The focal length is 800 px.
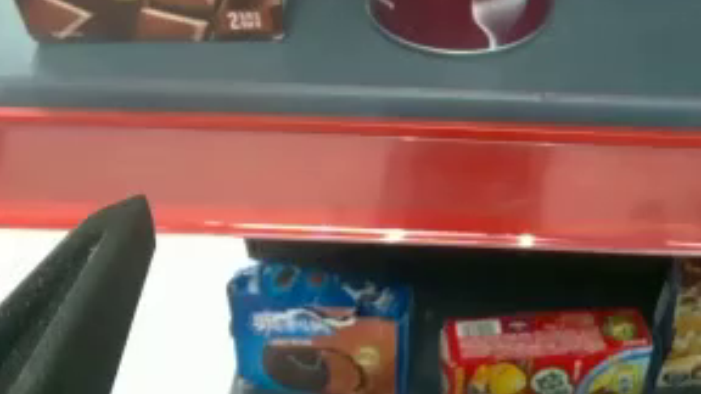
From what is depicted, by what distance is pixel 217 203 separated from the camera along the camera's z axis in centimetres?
27.1

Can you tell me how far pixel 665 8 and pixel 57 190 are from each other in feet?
0.726

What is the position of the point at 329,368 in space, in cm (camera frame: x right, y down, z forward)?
(-1.5, 13.7, 63.0)

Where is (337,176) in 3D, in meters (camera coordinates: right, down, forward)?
(-0.004, -0.006, 0.262)

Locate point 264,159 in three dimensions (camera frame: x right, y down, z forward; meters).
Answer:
(-0.027, -0.012, 0.262)

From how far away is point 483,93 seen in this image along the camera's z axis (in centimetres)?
25.9

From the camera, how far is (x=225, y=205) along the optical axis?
27.1 cm

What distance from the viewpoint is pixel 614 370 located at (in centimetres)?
58.9

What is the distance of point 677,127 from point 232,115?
0.142 meters

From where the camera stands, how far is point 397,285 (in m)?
0.623

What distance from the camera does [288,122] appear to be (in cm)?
25.8

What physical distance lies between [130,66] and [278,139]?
2.34 inches

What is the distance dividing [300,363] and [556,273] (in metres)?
0.219

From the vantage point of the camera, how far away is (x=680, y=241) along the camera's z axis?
25.6 cm

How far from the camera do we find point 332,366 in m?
0.628

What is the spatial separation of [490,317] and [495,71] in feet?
1.202

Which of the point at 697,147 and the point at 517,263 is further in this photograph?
the point at 517,263

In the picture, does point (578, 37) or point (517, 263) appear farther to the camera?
point (517, 263)

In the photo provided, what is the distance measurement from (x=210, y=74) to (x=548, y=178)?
0.382ft

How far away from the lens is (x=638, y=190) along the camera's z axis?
9.93 inches
